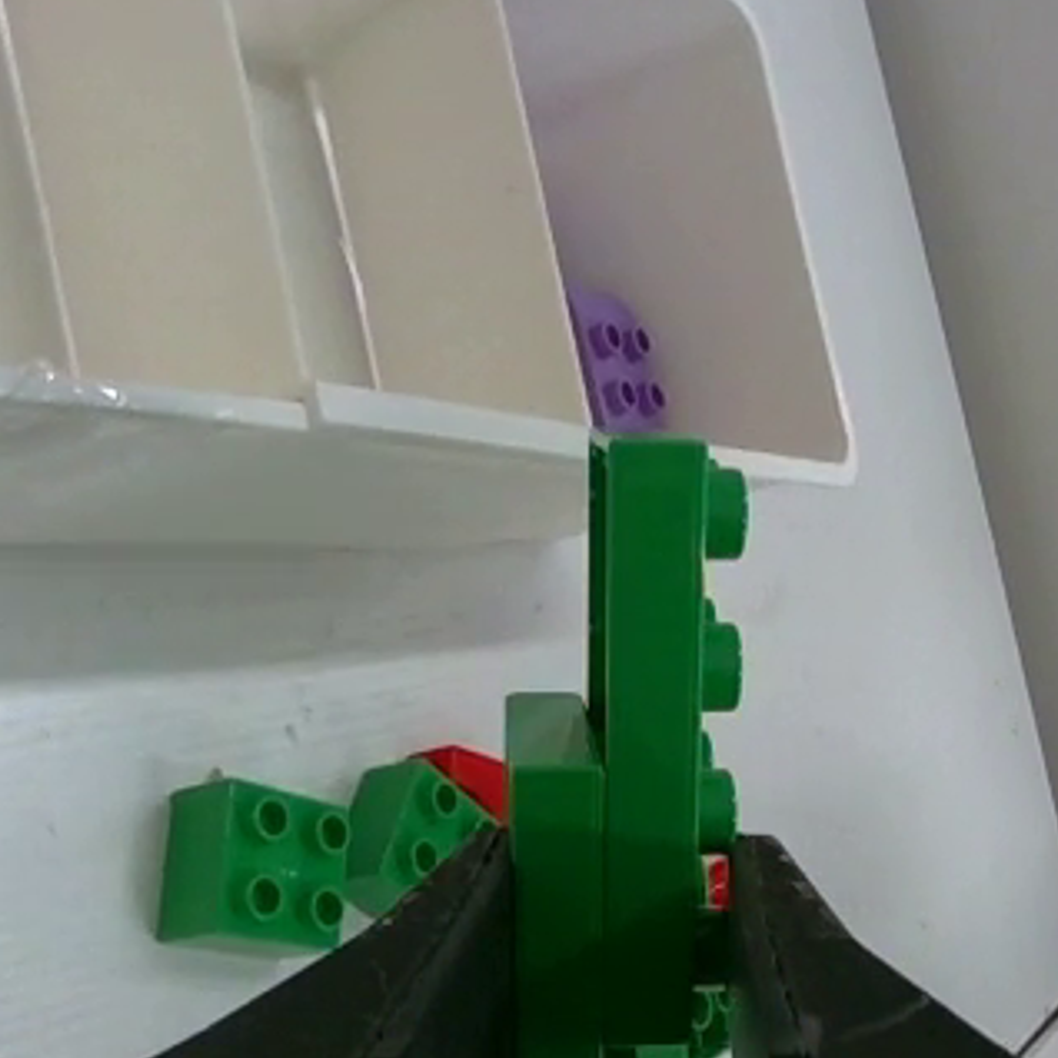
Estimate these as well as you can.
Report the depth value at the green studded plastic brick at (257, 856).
About 259 millimeters.
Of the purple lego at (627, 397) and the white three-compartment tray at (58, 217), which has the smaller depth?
The white three-compartment tray.
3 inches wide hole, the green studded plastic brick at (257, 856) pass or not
Yes.
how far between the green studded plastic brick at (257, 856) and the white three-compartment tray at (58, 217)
About 133 millimeters.
